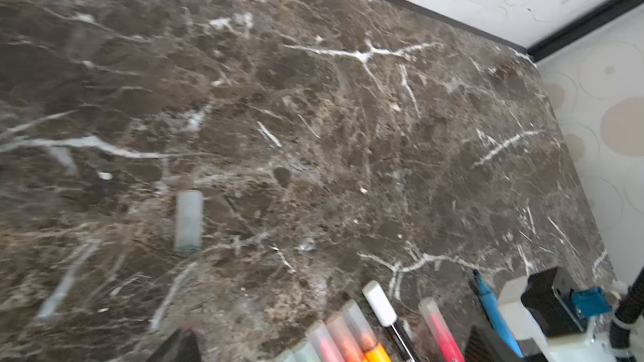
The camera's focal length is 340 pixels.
How far apart sideways are the gripper tips and the red pen located at [429, 310], and in what direction?
a: left by 3.6 in
b: right by 3.6 in
b
Is the target, the translucent pen cap located at [305, 355], left or right of where the fingers are?
a: right
b: left
b
In the gripper frame, how far must I translate up or down so I'm aligned with the translucent pen cap located at [305, 355]?
a: down by 5.2 in
b: up by 5.2 in
a
left shift needed to align gripper with the blue marker pen located at [483, 291]?
a: Yes
b: No
b
